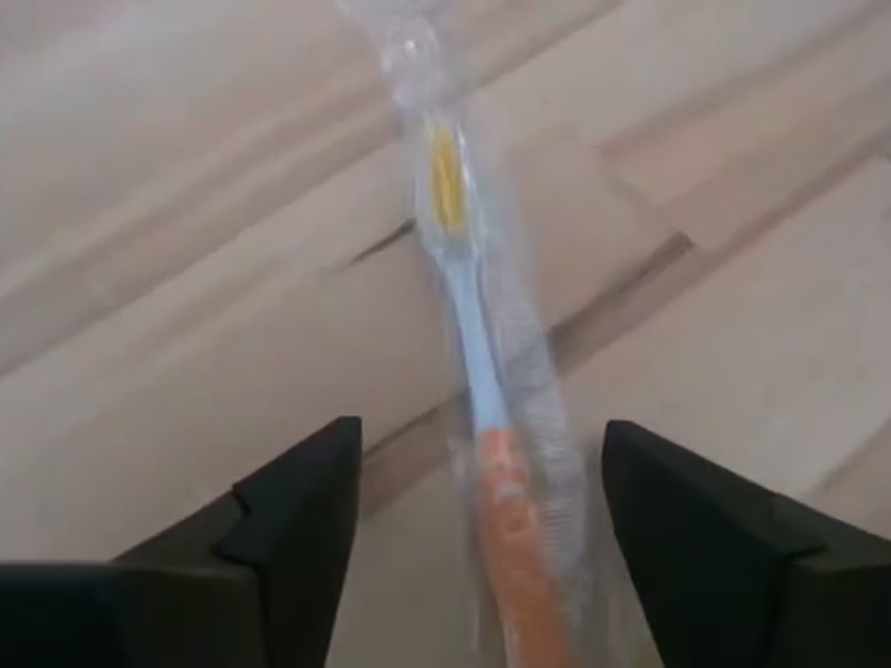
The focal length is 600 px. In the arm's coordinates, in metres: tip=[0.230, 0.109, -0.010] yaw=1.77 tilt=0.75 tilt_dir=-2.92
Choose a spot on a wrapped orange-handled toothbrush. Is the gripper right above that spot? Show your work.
Wrapped orange-handled toothbrush: at (481, 401)
Where the gripper would land: (479, 453)
Gap right in the picture ≈ 0.001 m
Gap up in the picture ≈ 0.010 m
Picture right, in the arm's axes = (cos(yaw), sin(yaw)) = (cos(1.77), sin(1.77)) = (-0.198, 0.980)
Picture up, in the arm's axes = (-sin(yaw), cos(yaw)) = (-0.980, -0.198)
Move = gap right * picture right + gap up * picture up = 0.001 * (-0.198, 0.980) + 0.010 * (-0.980, -0.198) = (-0.010, -0.001) m
Goal = tip + move = (0.230, 0.109) + (-0.010, -0.001) = (0.220, 0.108) m
Distance to move = sqrt((-0.010)^2 + (-0.001)^2) = 0.010 m
Lined up (within 0.02 m)? 0.010 < 0.02, so yes
